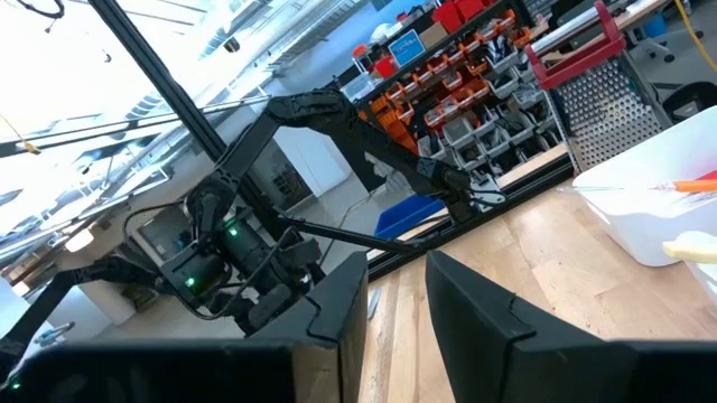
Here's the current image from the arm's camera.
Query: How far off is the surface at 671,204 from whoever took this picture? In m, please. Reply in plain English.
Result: The distance from the camera to the surface at 671,204 is 0.411 metres.
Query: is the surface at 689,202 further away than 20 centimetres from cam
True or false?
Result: true
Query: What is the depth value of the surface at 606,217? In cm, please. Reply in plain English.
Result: From the lens, the surface at 606,217 is about 40.8 centimetres away.
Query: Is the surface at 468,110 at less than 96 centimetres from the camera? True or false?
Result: false
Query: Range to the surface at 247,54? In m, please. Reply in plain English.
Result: From the viewpoint of this photo, the surface at 247,54 is 4.451 metres away.
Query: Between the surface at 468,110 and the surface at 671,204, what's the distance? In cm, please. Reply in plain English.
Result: The segment joining the surface at 468,110 and the surface at 671,204 has a length of 210.0 centimetres.
